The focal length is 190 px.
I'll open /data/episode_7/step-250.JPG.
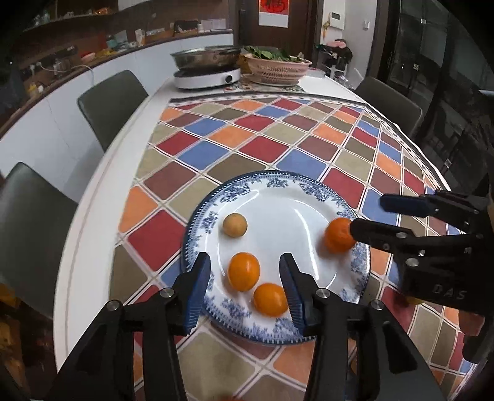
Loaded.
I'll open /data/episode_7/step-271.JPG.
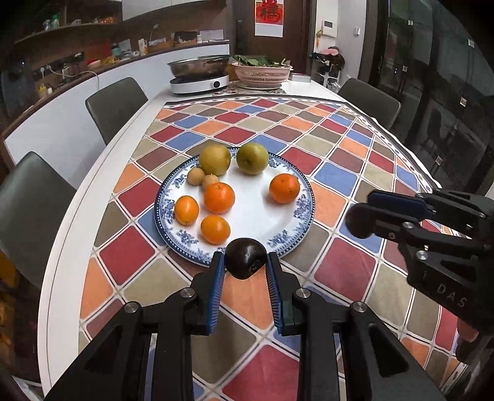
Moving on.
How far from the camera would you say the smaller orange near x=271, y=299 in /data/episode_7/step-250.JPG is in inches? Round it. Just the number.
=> 6
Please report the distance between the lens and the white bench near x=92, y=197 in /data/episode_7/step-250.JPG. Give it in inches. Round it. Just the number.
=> 10
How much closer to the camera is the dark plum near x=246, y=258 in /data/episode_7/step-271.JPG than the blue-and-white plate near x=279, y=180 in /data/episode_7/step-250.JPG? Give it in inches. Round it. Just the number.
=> 6
